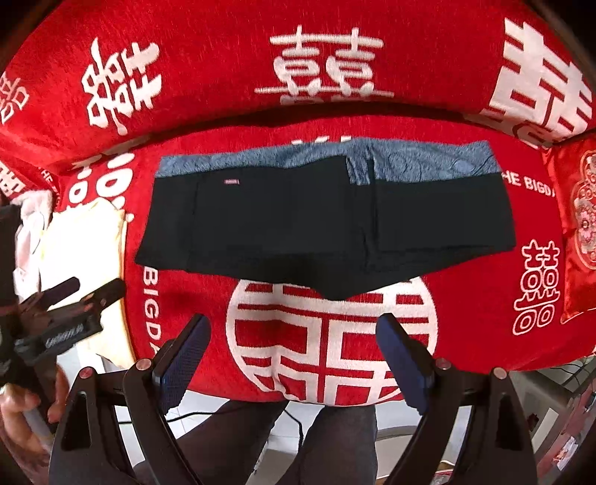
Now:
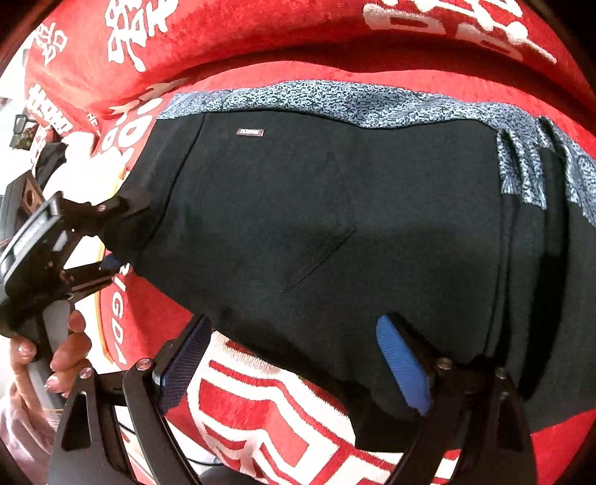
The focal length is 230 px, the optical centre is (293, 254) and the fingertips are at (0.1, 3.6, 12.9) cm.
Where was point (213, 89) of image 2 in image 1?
[193, 153]
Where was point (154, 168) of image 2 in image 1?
[173, 211]
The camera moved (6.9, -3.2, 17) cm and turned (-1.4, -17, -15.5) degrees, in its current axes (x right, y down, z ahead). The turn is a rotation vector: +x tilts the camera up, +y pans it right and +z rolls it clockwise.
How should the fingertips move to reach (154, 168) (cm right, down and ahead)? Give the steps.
Match in image 1: (173, 211)
Lens distortion: too large to triangulate
Estimated depth ≈ 17.8 cm
Right of the camera ≈ -13.1 cm
Down from the camera ≈ -8.1 cm
From the fingertips = (right, down, depth) − fingertips = (-13.1, -8.1, 17.8) − (0.1, 3.6, 12.9) = (-13.2, -11.7, 4.9) cm
If I closed now, would that point be between the fingertips? no
